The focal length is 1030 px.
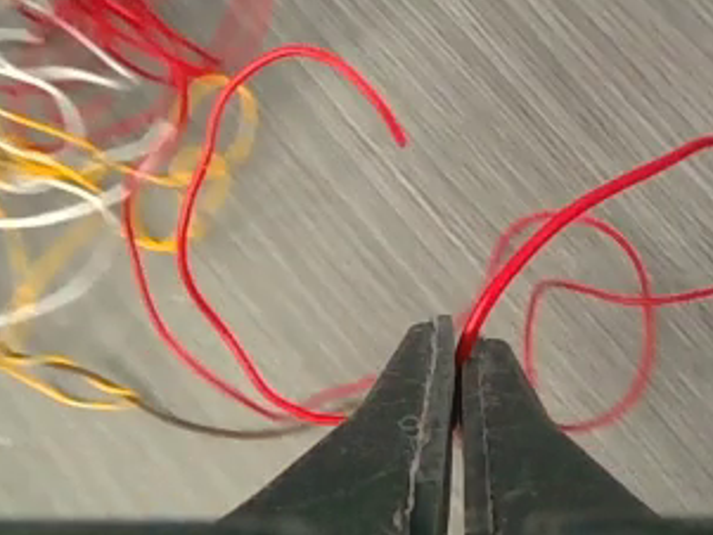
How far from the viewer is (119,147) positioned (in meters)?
0.353

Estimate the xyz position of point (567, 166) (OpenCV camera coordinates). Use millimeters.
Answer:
(65, -31, 307)

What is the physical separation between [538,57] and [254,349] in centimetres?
12.8

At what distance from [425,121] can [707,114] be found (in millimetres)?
87

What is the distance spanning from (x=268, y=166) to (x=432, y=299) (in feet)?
0.228

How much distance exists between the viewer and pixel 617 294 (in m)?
0.300

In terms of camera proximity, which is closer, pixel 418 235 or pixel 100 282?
pixel 418 235

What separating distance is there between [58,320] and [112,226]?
0.037m

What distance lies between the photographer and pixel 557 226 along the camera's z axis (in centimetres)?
30.4

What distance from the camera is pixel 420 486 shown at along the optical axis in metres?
0.090

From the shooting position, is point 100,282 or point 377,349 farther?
point 100,282

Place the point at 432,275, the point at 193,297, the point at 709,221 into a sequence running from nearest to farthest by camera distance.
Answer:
the point at 709,221
the point at 432,275
the point at 193,297

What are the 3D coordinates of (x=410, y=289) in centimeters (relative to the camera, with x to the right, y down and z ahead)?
(1.8, 0.7, 31.9)

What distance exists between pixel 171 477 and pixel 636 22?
0.672ft

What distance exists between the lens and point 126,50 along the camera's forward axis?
35.5cm

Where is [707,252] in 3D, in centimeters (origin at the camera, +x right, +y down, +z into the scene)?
(10.4, -0.4, 29.2)

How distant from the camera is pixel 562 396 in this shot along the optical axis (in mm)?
302

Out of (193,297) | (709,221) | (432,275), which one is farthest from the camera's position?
(193,297)

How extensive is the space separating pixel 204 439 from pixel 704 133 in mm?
183

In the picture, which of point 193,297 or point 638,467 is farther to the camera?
point 193,297

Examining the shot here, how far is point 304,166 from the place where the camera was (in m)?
0.333

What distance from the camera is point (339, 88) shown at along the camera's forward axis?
33.1cm

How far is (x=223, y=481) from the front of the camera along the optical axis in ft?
1.091
